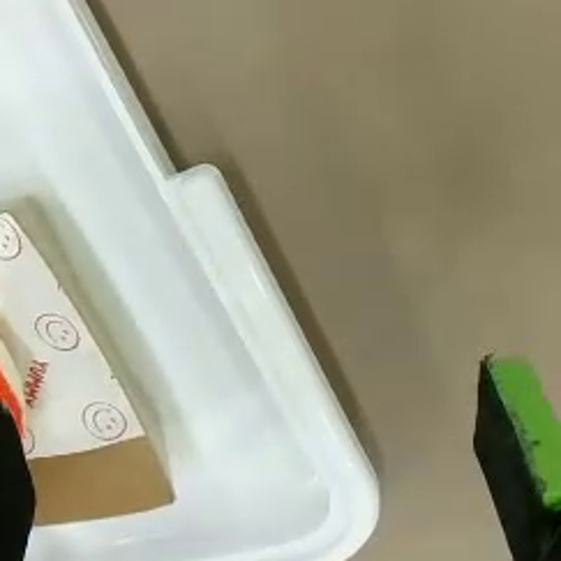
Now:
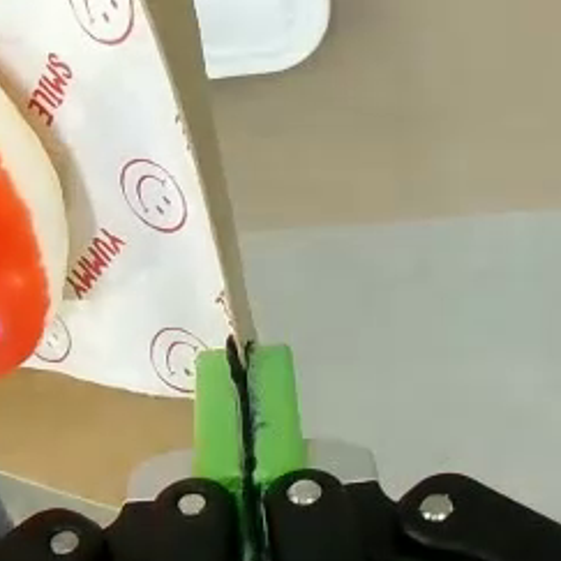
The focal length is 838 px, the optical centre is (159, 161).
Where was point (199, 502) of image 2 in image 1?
on the gripper
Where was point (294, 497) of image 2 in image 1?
on the gripper
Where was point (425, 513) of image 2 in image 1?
on the gripper
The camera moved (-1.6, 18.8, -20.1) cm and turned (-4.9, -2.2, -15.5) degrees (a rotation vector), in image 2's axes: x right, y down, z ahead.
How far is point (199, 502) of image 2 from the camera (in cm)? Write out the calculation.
In image 1: it moves with the camera, so can't triangulate
Depth by eye ≈ 10.7 cm
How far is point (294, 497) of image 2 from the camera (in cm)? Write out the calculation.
In image 1: it moves with the camera, so can't triangulate
Depth by eye ≈ 10.4 cm
